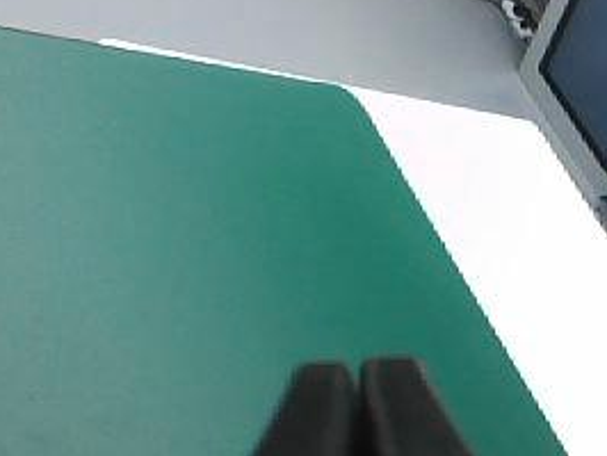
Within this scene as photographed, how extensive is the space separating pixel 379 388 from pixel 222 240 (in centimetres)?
62.1

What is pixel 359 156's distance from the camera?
0.944m

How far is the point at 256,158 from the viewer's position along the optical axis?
815mm

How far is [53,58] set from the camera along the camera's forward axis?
70.0 centimetres

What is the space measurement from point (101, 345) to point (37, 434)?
72 mm

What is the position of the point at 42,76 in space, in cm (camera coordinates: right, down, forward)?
(-15.7, -9.2, 68.1)

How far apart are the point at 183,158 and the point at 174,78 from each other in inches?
3.03

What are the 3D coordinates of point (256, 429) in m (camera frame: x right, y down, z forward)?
(-0.026, 0.114, 0.652)

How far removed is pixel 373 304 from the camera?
82.3cm

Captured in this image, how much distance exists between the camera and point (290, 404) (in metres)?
0.106

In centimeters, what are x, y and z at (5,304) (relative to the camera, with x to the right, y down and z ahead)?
(-14.5, 3.7, 56.3)

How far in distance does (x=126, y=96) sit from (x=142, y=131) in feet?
0.091

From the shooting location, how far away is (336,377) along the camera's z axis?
11.3 cm

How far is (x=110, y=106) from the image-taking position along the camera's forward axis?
71.6 cm

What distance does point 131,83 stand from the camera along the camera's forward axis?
0.748m

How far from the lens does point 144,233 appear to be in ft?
2.211
